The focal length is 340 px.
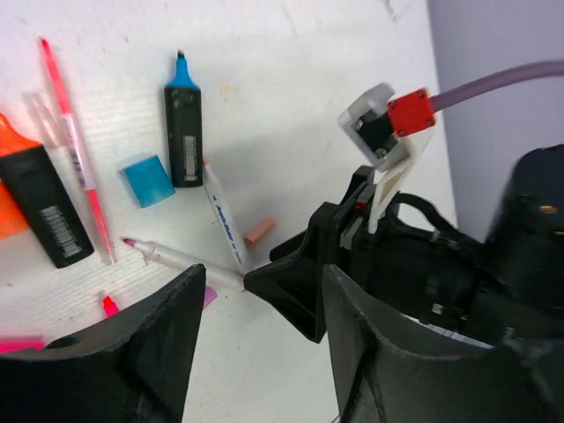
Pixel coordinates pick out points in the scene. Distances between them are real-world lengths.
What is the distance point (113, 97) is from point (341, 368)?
0.225m

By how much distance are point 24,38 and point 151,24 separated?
0.080 meters

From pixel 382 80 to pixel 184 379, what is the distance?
40.1 centimetres

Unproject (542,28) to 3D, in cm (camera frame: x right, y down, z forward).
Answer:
(32.3, -23.5, 43.2)

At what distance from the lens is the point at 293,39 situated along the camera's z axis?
0.328m

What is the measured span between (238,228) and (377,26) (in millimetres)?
298

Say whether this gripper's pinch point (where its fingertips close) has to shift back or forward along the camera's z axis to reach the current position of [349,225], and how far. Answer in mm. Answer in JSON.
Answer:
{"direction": "forward", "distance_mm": 51}

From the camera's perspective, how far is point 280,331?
338mm

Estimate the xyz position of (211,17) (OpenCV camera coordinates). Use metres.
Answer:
(-0.062, -0.158, 0.274)

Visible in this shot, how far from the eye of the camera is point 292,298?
248 millimetres

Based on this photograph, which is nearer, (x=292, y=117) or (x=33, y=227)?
(x=33, y=227)

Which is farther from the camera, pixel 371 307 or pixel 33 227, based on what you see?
pixel 33 227

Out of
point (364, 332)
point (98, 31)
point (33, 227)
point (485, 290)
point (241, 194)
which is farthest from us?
point (241, 194)

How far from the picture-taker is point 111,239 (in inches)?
9.32

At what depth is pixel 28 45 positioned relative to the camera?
203mm

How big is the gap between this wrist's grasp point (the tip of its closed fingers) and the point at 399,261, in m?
0.092

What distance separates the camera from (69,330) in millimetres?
225

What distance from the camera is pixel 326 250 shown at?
198mm

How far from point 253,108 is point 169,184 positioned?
0.105 m

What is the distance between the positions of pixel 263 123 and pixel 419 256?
0.183 meters

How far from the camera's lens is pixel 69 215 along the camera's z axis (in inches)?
8.30

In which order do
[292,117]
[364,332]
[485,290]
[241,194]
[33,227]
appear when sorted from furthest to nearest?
[292,117] → [241,194] → [33,227] → [485,290] → [364,332]

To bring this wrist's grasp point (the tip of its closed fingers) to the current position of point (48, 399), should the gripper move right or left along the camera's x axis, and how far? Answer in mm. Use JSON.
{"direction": "left", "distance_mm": 27}

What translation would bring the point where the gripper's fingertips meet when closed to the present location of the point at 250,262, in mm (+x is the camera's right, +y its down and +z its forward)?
(-25, 18, 158)

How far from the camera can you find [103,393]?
6.0 centimetres

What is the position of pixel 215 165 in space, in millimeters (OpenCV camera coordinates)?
(-60, -40, 284)

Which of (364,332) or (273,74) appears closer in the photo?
(364,332)
